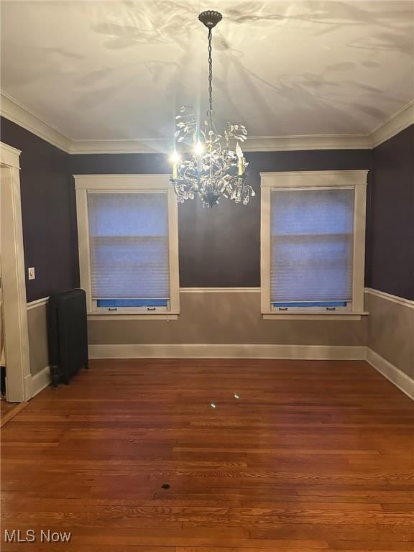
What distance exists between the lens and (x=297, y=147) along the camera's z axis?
4133 millimetres

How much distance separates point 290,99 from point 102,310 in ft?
10.5

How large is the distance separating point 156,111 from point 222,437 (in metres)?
2.87

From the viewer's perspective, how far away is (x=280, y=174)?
4.16 metres

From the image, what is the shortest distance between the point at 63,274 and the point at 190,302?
1557 mm

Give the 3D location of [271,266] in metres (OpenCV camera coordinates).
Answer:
(0.80, -0.12, 4.29)

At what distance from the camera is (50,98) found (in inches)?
116

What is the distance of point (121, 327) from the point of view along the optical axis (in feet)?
14.6

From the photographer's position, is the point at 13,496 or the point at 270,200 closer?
the point at 13,496

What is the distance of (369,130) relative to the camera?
3.84 m

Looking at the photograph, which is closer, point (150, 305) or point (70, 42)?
point (70, 42)

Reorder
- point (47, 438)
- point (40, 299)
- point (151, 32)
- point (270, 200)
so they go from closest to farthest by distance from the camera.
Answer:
point (151, 32) < point (47, 438) < point (40, 299) < point (270, 200)

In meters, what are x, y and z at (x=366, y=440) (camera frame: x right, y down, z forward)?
(1.21, 1.25, 2.61)

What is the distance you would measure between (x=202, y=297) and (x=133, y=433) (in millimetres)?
1970

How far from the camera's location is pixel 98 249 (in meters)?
4.34

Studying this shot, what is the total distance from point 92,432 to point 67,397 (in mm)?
790

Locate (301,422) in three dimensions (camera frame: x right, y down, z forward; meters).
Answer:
(0.79, 1.22, 2.88)

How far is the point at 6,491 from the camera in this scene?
2121 mm

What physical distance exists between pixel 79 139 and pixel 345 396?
159 inches

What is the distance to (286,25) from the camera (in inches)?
78.6

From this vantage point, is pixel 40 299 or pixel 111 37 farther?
pixel 40 299

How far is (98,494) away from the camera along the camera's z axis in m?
2.09

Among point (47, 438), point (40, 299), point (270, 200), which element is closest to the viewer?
point (47, 438)
